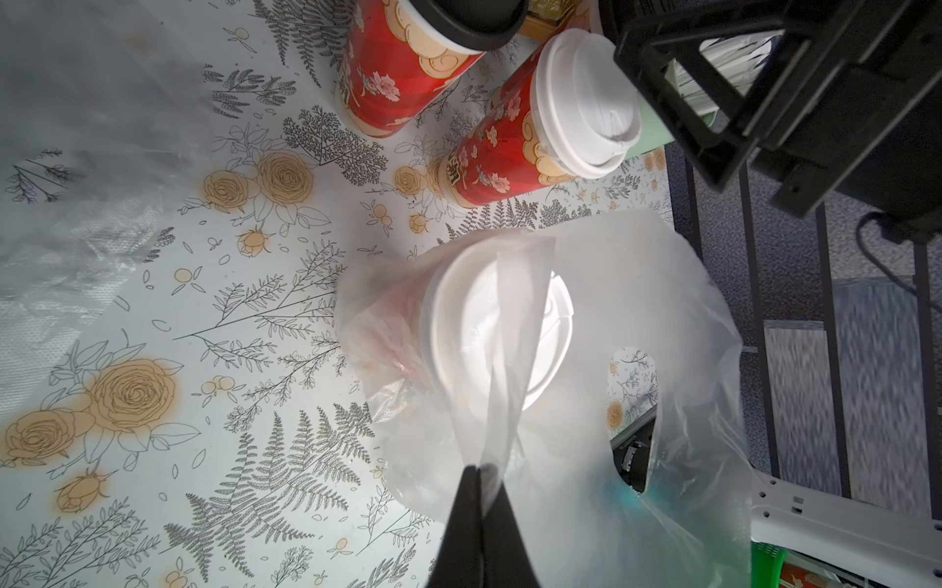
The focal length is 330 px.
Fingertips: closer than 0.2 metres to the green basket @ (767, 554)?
nope
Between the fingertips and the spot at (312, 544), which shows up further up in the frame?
the fingertips
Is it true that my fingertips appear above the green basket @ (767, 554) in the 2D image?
yep
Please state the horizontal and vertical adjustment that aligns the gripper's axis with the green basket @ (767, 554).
right 0.298 metres, down 0.289 metres
